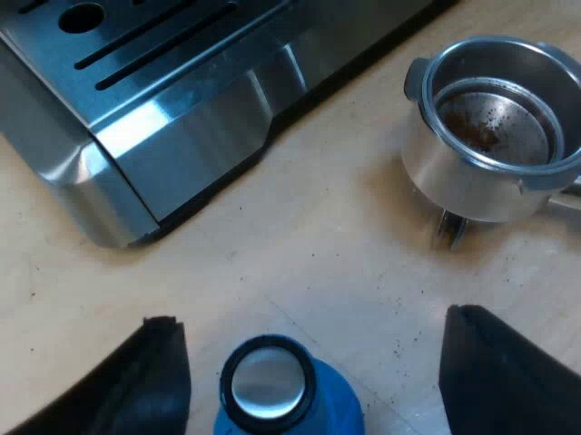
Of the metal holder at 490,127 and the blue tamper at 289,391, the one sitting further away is the metal holder.
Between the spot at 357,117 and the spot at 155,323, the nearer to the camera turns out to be the spot at 155,323.
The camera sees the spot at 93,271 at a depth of 9.1 inches.
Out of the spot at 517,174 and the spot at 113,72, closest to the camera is the spot at 517,174.
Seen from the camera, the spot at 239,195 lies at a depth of 9.7 inches.
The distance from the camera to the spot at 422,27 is 11.6 inches.
